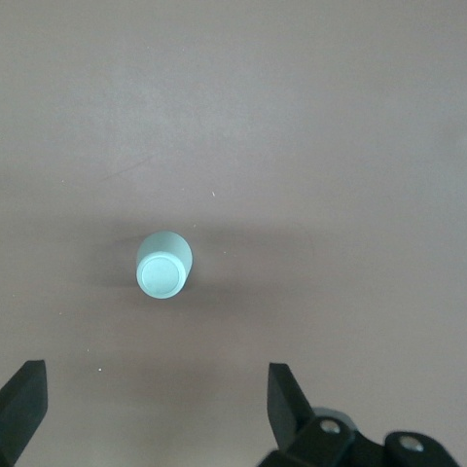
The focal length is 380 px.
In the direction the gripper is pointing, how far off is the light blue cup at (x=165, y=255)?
26.4 centimeters.

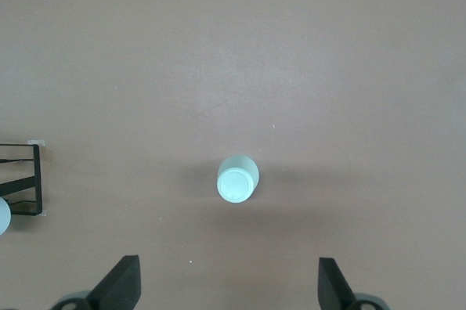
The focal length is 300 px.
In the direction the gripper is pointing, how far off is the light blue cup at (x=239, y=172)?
30.0 centimeters.

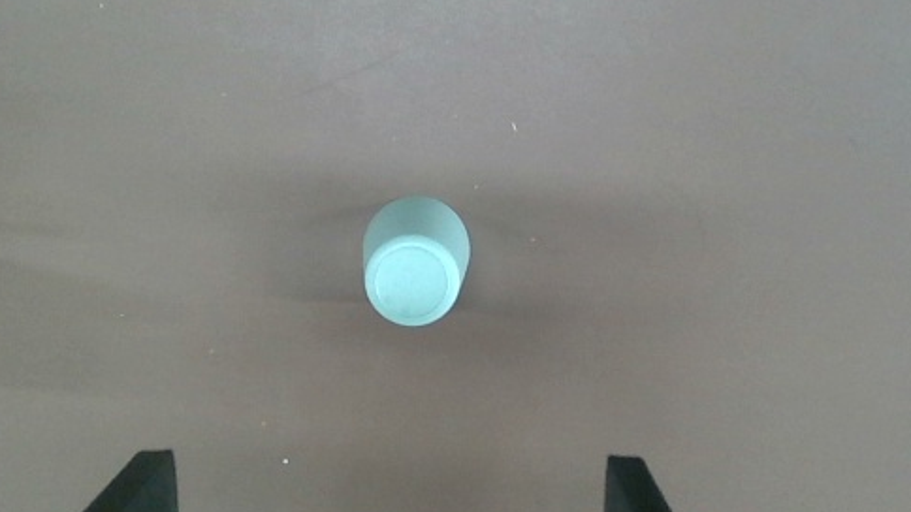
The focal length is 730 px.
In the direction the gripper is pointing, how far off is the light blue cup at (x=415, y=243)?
26.3 centimeters.

